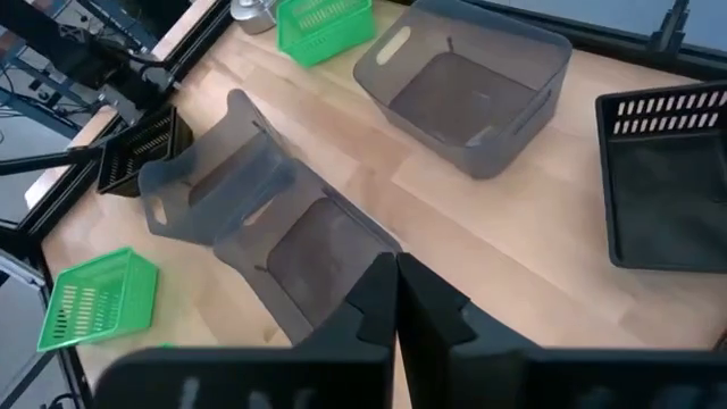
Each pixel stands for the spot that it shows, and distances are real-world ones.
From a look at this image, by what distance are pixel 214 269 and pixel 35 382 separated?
0.337m

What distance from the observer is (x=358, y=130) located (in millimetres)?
501

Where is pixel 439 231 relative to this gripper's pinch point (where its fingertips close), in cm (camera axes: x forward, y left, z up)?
(28.0, -7.0, -1.0)

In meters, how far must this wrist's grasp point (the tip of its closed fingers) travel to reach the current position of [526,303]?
0.263

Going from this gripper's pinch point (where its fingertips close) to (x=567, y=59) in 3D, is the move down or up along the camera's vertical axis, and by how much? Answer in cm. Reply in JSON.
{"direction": "up", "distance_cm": 15.1}

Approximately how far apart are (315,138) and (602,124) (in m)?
0.353

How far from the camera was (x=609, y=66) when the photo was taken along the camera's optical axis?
1.250 feet

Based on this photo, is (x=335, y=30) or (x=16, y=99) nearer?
(x=335, y=30)

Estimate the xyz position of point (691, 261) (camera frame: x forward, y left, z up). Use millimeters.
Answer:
(283, -258, -45)

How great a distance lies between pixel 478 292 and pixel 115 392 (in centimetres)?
34.6

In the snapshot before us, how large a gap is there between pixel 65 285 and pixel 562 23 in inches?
30.05

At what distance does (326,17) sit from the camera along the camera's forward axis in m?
0.610

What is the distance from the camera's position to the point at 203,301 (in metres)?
0.498

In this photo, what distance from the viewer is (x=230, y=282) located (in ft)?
1.612

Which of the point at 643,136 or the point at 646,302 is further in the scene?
the point at 643,136

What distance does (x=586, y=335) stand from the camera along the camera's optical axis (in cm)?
29.4

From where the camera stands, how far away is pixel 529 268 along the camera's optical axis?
1.097ft

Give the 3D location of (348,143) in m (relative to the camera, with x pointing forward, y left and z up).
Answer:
(0.497, 0.021, 0.083)

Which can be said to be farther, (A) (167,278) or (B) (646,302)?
(A) (167,278)

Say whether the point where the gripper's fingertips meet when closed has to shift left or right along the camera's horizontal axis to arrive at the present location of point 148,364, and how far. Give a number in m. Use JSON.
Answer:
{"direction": "left", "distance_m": 0.030}

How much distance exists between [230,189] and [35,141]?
2.284 meters

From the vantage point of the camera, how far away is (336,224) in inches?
17.70

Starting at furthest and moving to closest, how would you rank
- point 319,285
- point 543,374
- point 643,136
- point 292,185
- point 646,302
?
point 292,185 → point 319,285 → point 643,136 → point 646,302 → point 543,374

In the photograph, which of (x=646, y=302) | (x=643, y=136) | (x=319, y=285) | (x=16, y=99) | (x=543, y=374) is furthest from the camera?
(x=16, y=99)

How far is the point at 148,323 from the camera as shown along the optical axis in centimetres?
49.4

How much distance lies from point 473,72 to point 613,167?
7.83 inches

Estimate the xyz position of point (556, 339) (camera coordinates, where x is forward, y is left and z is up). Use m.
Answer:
(0.303, -0.162, -0.113)
